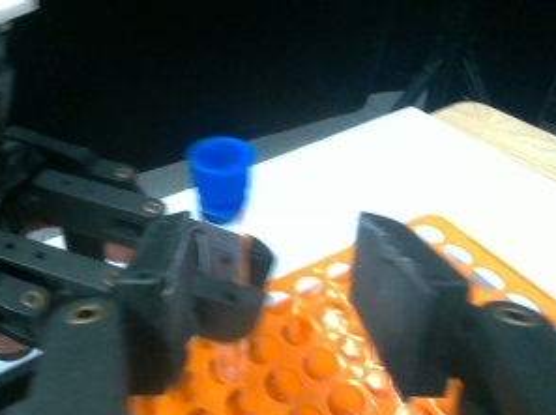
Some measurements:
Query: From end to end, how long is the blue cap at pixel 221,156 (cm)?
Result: Roughly 2.3 cm.
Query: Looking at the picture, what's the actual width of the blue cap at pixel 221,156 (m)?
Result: It's about 0.014 m across.
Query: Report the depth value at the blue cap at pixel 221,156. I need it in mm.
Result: Estimated at 106 mm.
